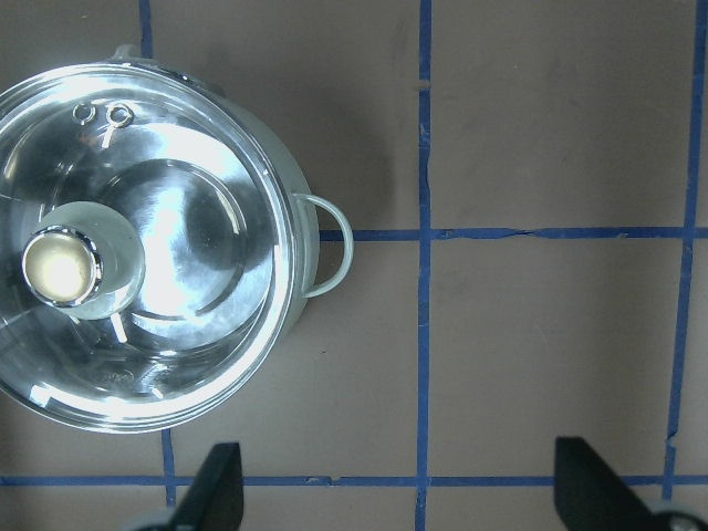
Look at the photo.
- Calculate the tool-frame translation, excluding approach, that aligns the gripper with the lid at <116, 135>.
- left 19.4 centimeters, then up 13.5 centimeters
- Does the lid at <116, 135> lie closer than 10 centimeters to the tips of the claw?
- no
